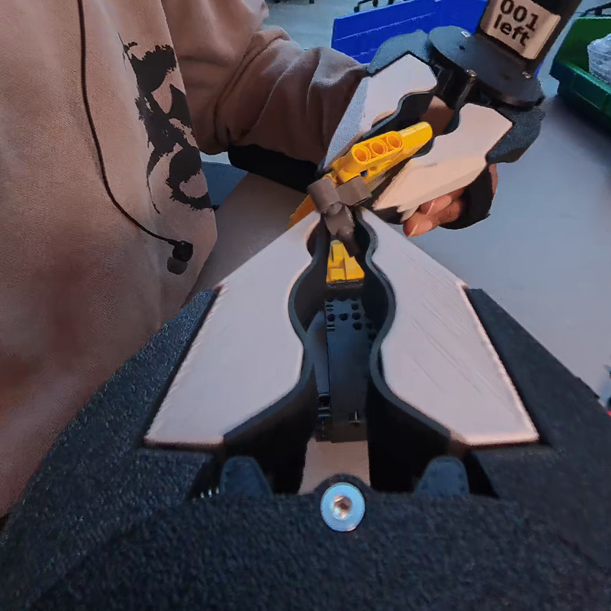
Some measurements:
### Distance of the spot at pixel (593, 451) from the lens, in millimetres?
Estimated at 61 mm.

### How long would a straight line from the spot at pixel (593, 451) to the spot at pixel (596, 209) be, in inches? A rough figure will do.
Close to 16 in.

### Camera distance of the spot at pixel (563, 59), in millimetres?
The camera is 504 mm from the spot at pixel (563, 59).

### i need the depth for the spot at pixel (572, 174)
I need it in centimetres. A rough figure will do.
Approximately 39 cm.

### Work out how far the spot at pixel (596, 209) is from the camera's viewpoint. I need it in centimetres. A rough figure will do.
Its depth is about 35 cm.

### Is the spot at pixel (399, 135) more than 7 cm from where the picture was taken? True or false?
True.

